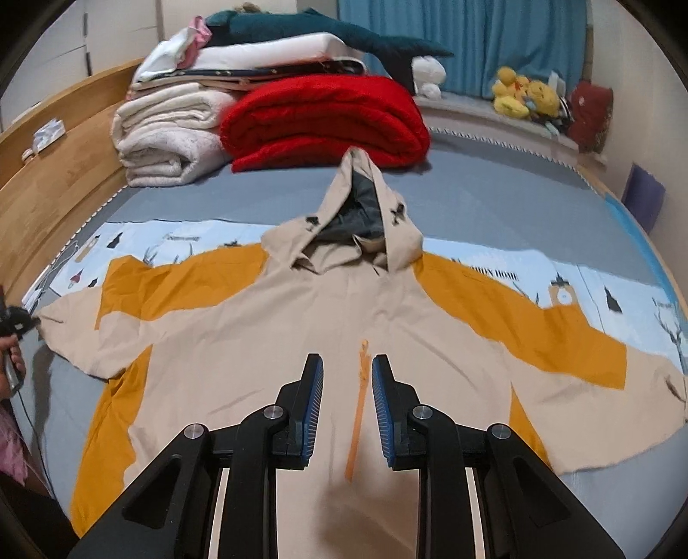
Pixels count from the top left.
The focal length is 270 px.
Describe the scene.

A beige jacket with mustard panels and a hood lies spread across a bed with a grey cover and a light-blue printed band. Folded bedding is stacked behind it, and plush toys sit on a ledge by blue curtains. Two black gripper jaws reach in from the bottom, and part of a hand holding a dark device is visible at the left edge.

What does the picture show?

A beige and mustard hooded jacket is spread out on a grey-covered bed, with black gripper jaws in the foreground.

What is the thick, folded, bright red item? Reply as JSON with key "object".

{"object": "blanket"}

Guess how far the point at (219, 317) is from the lens. Measure in cm. Just the number.

33.2

Estimate how far from the lens the orange zipper @ (359, 409) is. Measure in cm. Just the number.

26.1

What is the depth value of the red blanket @ (323, 121) in cm? Just the number.

55.5

